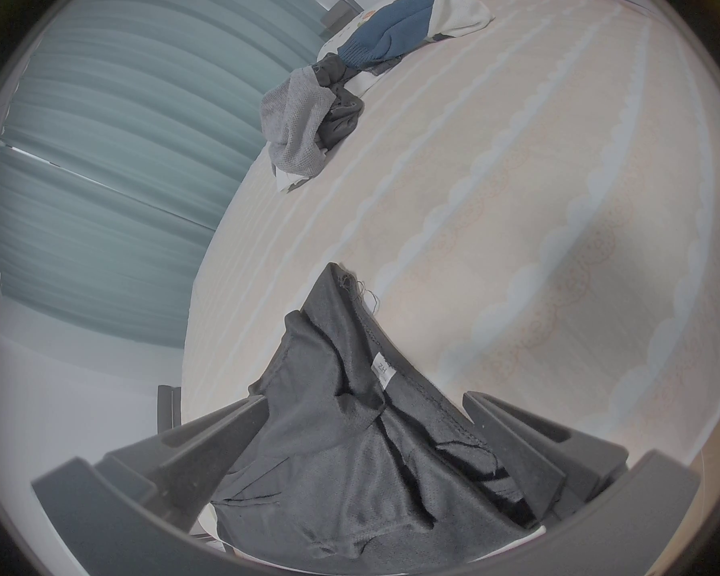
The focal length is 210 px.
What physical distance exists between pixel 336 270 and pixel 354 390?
0.101 metres

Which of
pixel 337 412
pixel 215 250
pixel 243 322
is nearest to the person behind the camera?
pixel 337 412

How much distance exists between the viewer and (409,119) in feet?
0.640

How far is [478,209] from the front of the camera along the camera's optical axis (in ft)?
0.401

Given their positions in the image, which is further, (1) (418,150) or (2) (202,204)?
(2) (202,204)

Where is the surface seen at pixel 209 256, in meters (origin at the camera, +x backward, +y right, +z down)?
(-0.950, -0.792, -0.174)

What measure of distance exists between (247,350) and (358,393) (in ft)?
0.775

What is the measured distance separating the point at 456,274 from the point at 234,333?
1.238ft

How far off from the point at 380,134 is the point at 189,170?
1497 mm

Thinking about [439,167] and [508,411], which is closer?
[508,411]

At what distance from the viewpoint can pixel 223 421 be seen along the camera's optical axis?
0.057 meters

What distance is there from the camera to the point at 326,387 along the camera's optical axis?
145 millimetres

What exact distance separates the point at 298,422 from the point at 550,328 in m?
0.191

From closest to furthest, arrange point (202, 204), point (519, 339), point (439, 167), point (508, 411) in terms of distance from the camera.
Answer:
point (508, 411) → point (519, 339) → point (439, 167) → point (202, 204)

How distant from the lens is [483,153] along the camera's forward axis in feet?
0.420

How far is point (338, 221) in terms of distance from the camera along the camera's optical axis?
219 mm

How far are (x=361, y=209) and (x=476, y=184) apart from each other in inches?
4.28

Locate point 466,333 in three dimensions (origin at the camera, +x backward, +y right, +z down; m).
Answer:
(-0.108, 0.060, 0.026)

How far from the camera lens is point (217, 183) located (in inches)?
45.60

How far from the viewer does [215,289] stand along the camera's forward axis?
1.890 feet

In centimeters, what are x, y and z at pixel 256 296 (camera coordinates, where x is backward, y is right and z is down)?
(-31.2, -16.5, 1.2)

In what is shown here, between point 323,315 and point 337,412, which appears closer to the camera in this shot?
point 337,412

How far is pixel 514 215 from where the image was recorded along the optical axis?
10.5 cm
